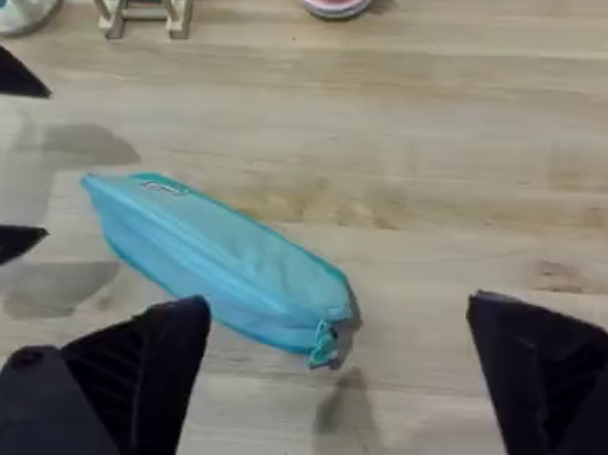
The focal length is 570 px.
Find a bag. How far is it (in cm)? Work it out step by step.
Pixel: (214, 257)
Opposite edges: (86, 190), (335, 324)
Apparent size = √((335 - 86)² + (324 - 190)²) = 283 px
Real size ≈ 21.1 cm
Depth = focal length × real size / apparent size = 570 × 21.1 / 283 = 42.5 cm
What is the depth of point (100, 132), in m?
0.541
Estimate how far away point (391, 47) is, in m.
0.548
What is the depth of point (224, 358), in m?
0.469
